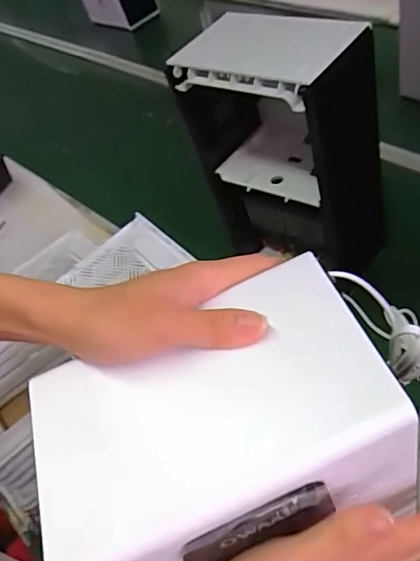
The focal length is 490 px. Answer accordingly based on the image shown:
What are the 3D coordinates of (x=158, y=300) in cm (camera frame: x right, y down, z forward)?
(-2.8, 1.4, 29.4)

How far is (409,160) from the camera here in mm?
871

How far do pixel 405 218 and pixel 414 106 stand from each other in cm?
43.3

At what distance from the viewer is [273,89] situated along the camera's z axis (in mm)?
535

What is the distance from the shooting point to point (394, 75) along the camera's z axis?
116.1 cm

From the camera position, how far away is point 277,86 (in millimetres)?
526

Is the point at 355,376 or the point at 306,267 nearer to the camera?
the point at 355,376

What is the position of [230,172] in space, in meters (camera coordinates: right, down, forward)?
(0.035, -0.148, 0.720)

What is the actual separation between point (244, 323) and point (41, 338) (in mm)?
130

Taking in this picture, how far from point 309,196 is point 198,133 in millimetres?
176

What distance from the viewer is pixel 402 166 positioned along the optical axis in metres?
0.876

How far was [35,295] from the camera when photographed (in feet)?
1.039

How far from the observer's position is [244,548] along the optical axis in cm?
25.5

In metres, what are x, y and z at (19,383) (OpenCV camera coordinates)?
(-0.274, 0.157, 0.761)

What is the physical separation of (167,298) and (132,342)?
1.30 inches

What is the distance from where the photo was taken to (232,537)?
24.6 cm

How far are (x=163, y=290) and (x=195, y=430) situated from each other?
85 millimetres

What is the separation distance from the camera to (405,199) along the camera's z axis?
80.0 centimetres

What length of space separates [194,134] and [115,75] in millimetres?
984
